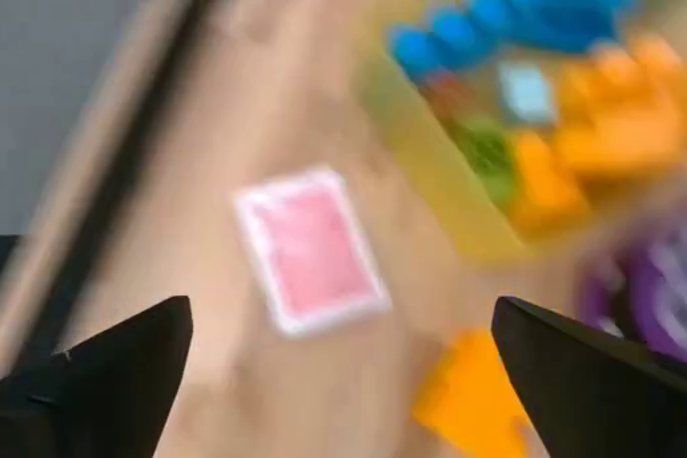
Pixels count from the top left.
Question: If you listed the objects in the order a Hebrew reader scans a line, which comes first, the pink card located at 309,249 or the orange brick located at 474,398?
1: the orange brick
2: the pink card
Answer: 1: the orange brick

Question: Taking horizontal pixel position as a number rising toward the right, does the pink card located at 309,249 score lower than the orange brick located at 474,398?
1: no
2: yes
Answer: 2: yes

